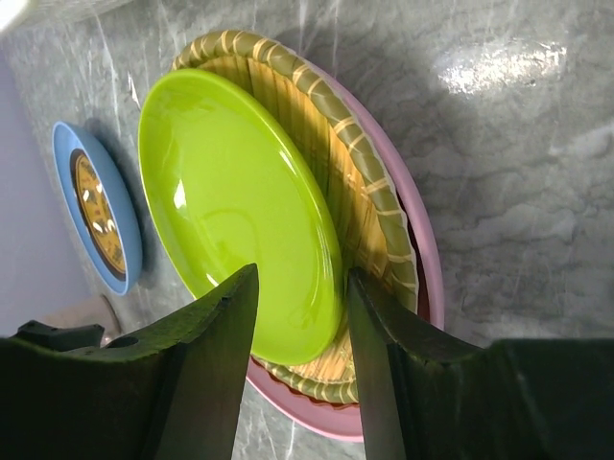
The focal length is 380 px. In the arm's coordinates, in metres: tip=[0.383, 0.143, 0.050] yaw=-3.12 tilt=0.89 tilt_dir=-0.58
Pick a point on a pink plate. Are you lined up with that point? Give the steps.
Pink plate: pixel (324, 419)
Where the gripper would land if it went straight down: (320, 265)
Offset right in the picture: about 0.002 m
Offset up in the picture: about -0.091 m
Picture right, in the arm's axes = (cos(yaw), sin(yaw)) = (cos(-3.12), sin(-3.12)) = (-1.000, -0.022)
Picture up, in the arm's axes = (-sin(yaw), cos(yaw)) = (0.022, -1.000)
Move = offset right * picture right + offset up * picture up = 0.002 * (-1.000, -0.022) + (-0.091) * (0.022, -1.000) = (-0.004, 0.091) m
New position = tip + move = (0.383, 0.143) + (-0.004, 0.091) = (0.379, 0.234) m
Distance to move = sqrt((-0.004)^2 + 0.091^2) = 0.091 m
Lined up (within 0.02 m)? 0.091 >= 0.02, so no
